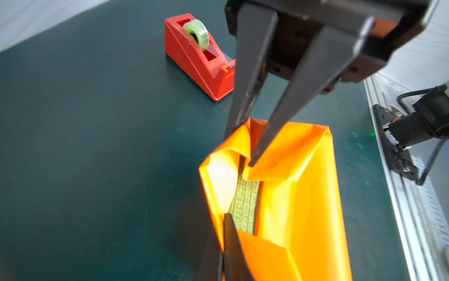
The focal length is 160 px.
the red tape dispenser at (199,56) separation from fingertips = 10in.
